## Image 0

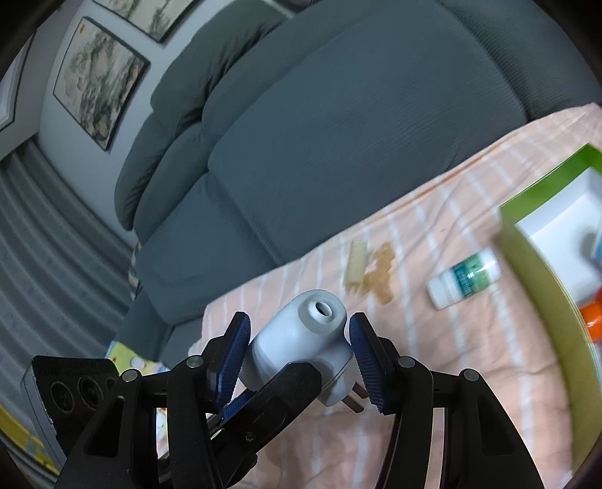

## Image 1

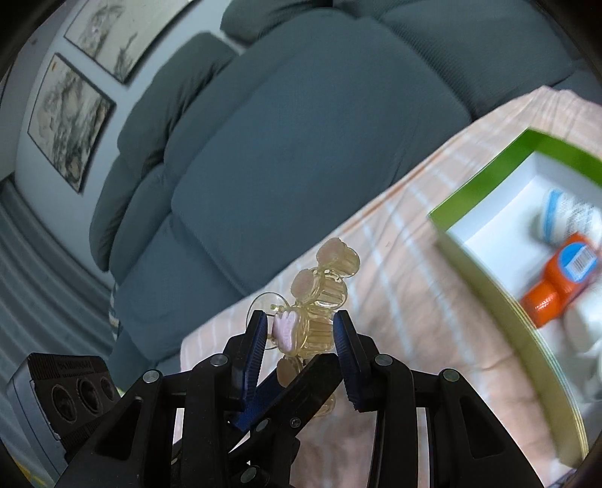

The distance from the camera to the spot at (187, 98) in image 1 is 0.547 meters.
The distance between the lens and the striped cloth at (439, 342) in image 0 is 0.211 meters.
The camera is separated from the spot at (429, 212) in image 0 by 0.341 meters.
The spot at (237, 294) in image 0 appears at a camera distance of 0.591 meters.
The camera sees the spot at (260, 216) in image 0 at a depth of 0.531 meters.
